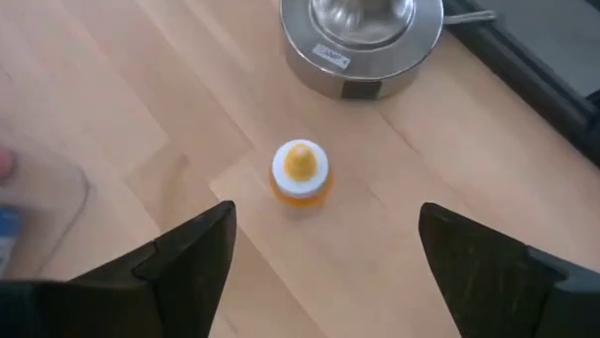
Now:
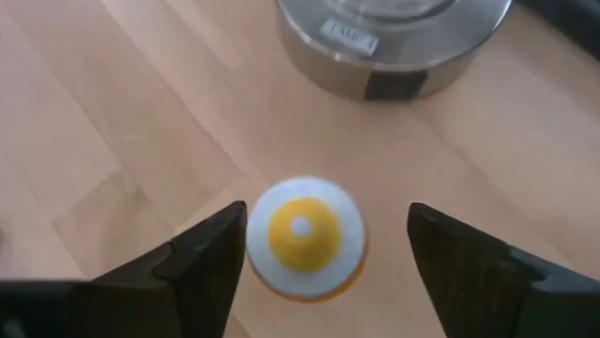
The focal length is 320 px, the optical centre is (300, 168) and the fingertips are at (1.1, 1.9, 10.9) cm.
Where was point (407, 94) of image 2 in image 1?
[370, 96]
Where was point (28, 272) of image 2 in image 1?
[110, 211]
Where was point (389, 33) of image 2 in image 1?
[358, 55]
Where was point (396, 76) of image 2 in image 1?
[362, 83]
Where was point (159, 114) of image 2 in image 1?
[194, 102]
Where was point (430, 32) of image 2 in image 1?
[385, 54]
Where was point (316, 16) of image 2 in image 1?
[309, 39]
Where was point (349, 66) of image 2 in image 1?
[330, 76]
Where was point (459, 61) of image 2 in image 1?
[404, 75]
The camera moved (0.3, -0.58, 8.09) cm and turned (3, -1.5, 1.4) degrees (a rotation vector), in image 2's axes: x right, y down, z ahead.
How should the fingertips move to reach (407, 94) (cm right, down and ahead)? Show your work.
Match in image 1: (370, 96)
Lens distortion: small
With the camera's turn undone = (370, 96) rotated by (-3, 1.5, -1.4) degrees = (376, 111)
Shift in x = 376 - 407 = -31 px
Pixels from centre = 376 - 300 = 76 px
Depth = (focal length * move right - pixels from centre * move ahead) / shift = (320 * 0.3 - 76 * 8.09) / (-31) = (96 - 614.84) / (-31) = -518.84 / (-31) = 16.7 cm
Right of the camera = (x - centre x) * depth / focal length = (407 - 300) * 16.7 / 320 = 5.6 cm
Down from the camera = (y - centre y) * depth / focal length = (94 - 168) * 16.7 / 320 = -3.9 cm
Offset = (right, down, depth) - fingertips = (5.6, -3.9, 16.7) - (1.1, 1.9, 10.9) = (4.5, -5.8, 5.8) cm
Between the fingers? no
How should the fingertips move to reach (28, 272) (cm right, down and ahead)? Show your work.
Match in image 1: (110, 211)
Lens distortion: small
With the camera's turn undone = (110, 211) rotated by (-3, 1.5, -1.4) degrees = (121, 232)
Shift in x = 121 - 28 = 93 px
Pixels from centre = 121 - 300 = -179 px
Depth = (focal length * move right - pixels from centre * move ahead) / shift = (320 * 0.3 - (-179) * 8.09) / 93 = (96 - (-1448.11)) / 93 = 1544.11 / 93 = 16.6 cm
Right of the camera ≈ -14.3 cm
Down from the camera ≈ 5.5 cm
Offset = (right, down, depth) - fingertips = (-14.3, 5.5, 16.6) - (1.1, 1.9, 10.9) = (-15.4, 3.6, 5.7) cm
Between the fingers? no
